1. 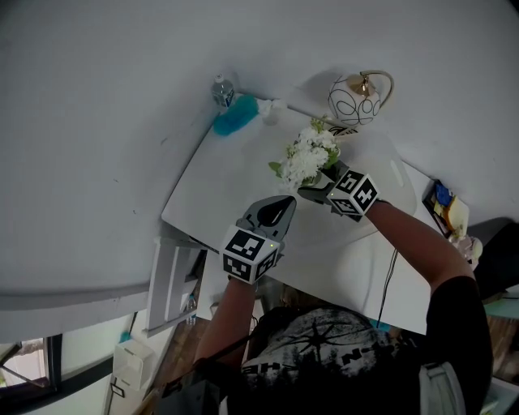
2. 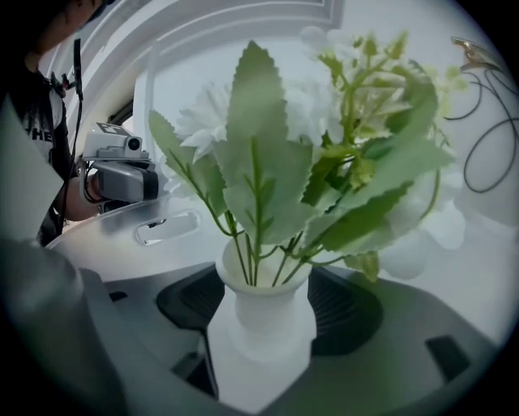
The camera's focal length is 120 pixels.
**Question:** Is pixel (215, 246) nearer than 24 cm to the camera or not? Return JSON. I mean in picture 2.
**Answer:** {"value": false}

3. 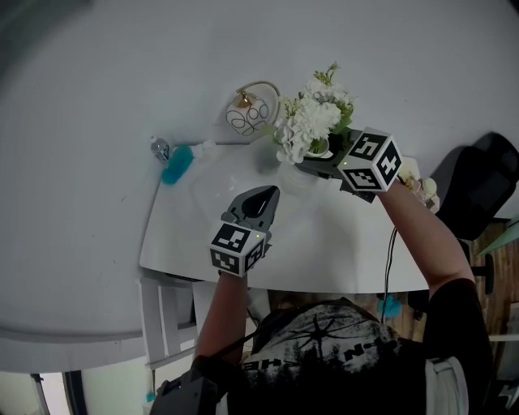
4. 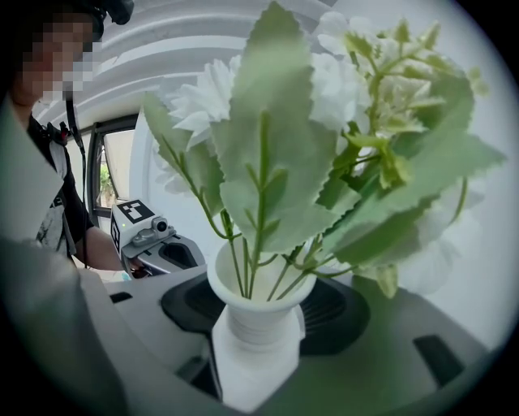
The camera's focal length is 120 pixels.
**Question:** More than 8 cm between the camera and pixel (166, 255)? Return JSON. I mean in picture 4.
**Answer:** {"value": true}

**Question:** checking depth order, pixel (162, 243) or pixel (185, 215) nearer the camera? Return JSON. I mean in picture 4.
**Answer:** {"value": "pixel (162, 243)"}

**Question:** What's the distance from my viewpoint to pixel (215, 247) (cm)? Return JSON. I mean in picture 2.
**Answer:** {"value_cm": 36.9}

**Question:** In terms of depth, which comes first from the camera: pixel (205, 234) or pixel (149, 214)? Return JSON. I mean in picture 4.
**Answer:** {"value": "pixel (149, 214)"}

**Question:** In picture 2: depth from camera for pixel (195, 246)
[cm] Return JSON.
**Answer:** {"value_cm": 37.3}

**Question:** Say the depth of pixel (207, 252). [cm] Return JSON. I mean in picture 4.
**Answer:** {"value_cm": 72.7}

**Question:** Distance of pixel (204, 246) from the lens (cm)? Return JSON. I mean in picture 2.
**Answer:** {"value_cm": 37.5}

